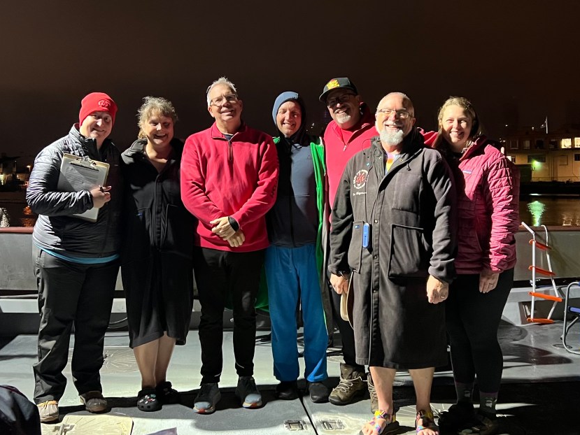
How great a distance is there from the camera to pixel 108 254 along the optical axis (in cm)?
320

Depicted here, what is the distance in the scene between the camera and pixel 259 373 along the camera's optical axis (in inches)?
154

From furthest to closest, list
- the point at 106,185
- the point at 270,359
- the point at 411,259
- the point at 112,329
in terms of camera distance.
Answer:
the point at 112,329
the point at 270,359
the point at 106,185
the point at 411,259

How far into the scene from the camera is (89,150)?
10.4 ft

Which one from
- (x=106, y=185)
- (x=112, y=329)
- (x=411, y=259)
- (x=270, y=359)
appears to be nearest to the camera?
(x=411, y=259)

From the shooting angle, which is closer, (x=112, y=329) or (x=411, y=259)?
(x=411, y=259)

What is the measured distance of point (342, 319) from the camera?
3.38 meters

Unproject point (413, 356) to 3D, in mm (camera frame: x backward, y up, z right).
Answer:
(-2724, -640, 571)

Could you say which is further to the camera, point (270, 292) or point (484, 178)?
point (270, 292)

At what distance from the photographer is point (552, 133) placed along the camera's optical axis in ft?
256

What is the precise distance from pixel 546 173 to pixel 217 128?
83178mm

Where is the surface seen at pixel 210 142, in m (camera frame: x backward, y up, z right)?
(-3.24, 0.41, -0.44)

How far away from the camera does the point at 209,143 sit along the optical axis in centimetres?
324

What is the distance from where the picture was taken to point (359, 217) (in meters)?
2.86

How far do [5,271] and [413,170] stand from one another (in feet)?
12.6

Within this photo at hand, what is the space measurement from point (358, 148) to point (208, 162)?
33.3 inches

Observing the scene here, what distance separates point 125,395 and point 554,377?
2.67 m

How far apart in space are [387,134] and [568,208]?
61.4 metres

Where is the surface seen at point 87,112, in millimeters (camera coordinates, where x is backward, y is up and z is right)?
(-3139, 558, -1082)

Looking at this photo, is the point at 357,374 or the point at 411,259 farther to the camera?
the point at 357,374

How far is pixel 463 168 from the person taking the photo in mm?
2875

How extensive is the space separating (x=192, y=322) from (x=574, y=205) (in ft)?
214

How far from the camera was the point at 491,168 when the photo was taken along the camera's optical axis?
2791 mm
